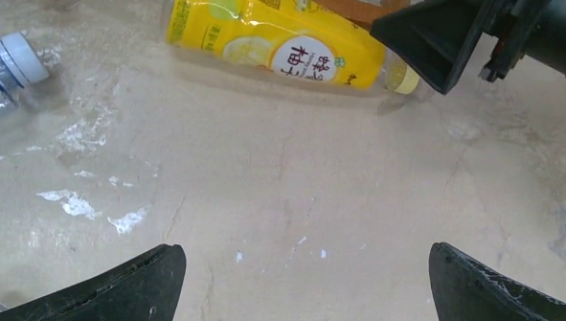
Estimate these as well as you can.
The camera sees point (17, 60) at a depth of 284 mm.
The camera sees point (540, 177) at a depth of 420 mm.
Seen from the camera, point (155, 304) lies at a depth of 124 mm.
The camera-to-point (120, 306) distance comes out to 104 mm.
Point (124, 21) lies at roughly 348 mm from the camera.
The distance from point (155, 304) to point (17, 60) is 232 mm.
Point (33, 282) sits 298 mm from the camera.
